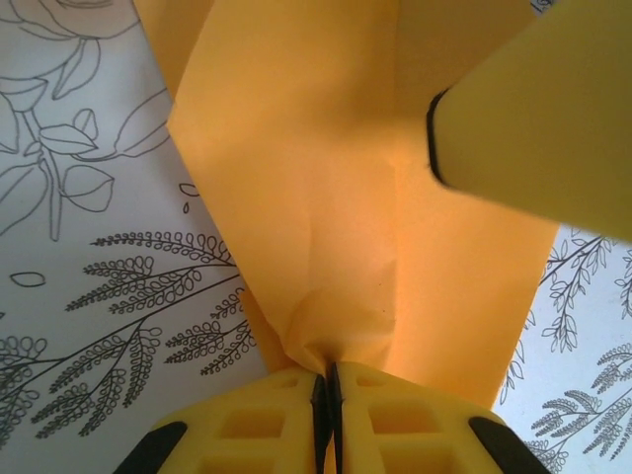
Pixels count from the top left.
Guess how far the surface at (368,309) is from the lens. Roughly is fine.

about 10 centimeters

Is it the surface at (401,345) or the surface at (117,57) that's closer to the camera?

the surface at (117,57)

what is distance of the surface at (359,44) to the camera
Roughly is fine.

about 9 centimeters

